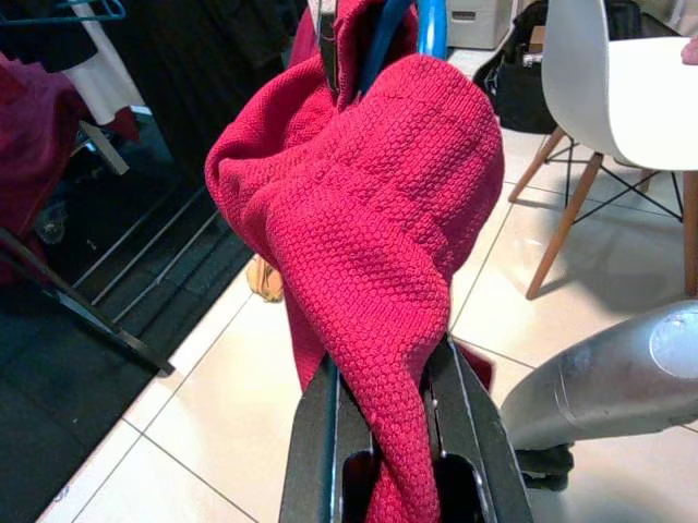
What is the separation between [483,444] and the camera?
0.07 meters

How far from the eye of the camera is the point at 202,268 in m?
1.35

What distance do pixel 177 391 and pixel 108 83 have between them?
0.80m

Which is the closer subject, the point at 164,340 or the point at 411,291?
the point at 411,291

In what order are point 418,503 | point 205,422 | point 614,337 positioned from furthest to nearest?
point 205,422, point 614,337, point 418,503

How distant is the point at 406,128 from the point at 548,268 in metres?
1.02

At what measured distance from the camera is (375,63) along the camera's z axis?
0.12 m

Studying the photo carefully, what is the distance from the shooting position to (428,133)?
0.08m

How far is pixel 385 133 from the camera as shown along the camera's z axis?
0.274 feet

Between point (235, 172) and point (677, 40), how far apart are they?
45.88 inches

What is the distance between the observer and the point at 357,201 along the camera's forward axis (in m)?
0.08

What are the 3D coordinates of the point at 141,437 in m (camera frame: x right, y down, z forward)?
(-0.500, 0.421, 1.046)

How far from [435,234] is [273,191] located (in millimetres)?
35

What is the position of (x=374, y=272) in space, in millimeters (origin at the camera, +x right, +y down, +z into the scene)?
(4, 2, 74)

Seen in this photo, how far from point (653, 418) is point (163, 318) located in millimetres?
1183

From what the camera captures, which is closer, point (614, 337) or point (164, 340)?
point (614, 337)

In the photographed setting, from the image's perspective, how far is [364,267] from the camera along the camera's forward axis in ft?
0.24

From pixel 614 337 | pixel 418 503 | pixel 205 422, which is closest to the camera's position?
pixel 418 503

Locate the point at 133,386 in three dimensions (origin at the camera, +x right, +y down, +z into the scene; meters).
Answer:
(-0.558, 0.322, 1.127)

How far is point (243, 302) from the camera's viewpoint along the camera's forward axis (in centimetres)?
125.2

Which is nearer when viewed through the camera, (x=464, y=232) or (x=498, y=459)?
(x=498, y=459)

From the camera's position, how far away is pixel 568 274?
111.4 cm

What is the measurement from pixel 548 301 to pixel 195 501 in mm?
920
